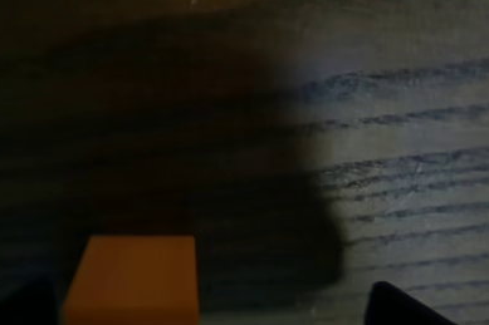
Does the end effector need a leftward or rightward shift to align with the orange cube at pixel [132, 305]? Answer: left
